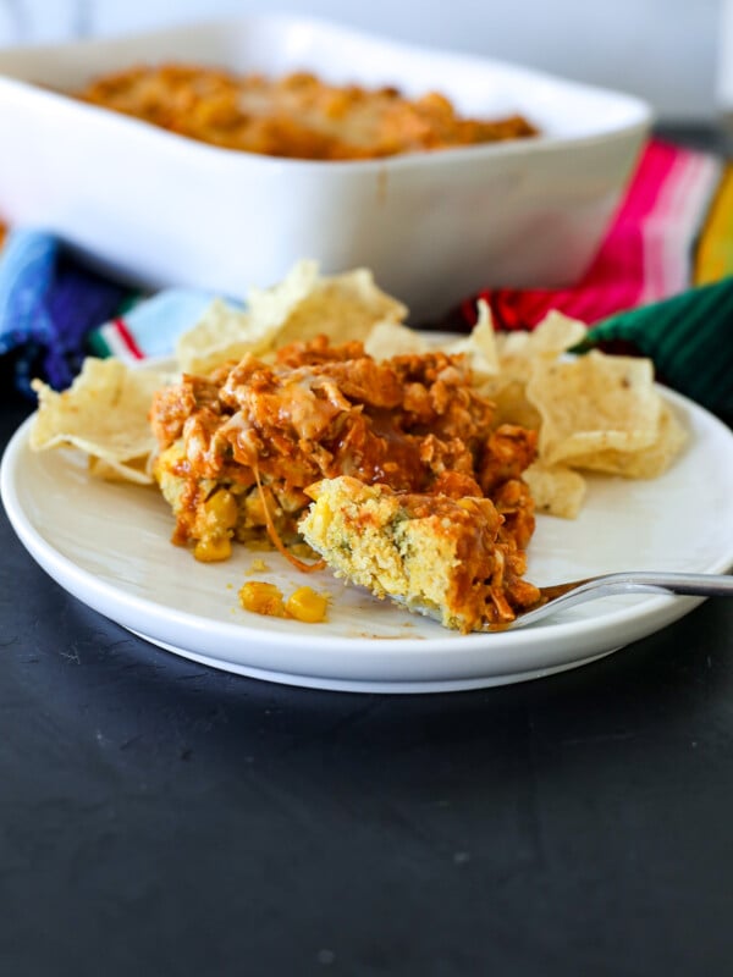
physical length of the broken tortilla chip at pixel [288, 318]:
8 cm
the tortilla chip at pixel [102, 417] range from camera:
62 cm
